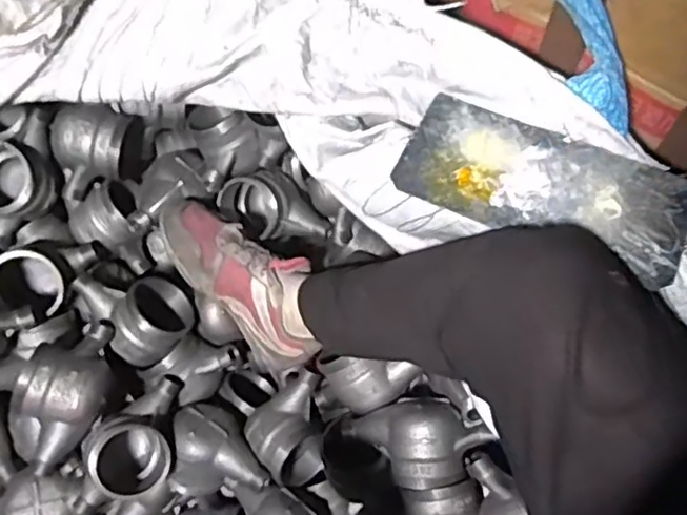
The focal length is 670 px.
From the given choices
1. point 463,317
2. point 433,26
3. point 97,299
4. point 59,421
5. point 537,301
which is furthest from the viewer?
point 97,299

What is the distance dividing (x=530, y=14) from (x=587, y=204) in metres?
0.188

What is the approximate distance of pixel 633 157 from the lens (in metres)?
0.567

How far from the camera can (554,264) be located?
1.469ft

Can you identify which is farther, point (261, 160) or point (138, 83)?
point (261, 160)

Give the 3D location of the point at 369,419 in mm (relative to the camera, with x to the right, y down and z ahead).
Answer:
(28, 171, 695)

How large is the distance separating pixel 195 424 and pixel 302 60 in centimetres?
40.3

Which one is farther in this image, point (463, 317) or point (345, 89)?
point (345, 89)

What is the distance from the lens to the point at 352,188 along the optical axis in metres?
0.626

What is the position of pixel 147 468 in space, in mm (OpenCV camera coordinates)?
(-218, 236, 747)

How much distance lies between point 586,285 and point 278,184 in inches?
17.47

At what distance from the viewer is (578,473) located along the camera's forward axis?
43.6cm

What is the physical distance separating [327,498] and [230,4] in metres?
0.538

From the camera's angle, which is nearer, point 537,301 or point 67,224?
point 537,301

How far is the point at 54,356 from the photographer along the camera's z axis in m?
0.683

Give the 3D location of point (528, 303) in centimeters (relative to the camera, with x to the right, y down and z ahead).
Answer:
(12.6, 3.1, 45.1)

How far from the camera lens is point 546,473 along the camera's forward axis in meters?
0.458

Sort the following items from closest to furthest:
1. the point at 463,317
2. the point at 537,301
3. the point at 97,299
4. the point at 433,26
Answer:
1. the point at 537,301
2. the point at 463,317
3. the point at 433,26
4. the point at 97,299

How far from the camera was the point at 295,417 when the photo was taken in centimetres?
75.8

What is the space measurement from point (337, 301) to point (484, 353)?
8.49 inches

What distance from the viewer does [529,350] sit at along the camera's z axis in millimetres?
452

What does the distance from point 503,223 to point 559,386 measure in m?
0.147

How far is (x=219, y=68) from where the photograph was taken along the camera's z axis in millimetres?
599
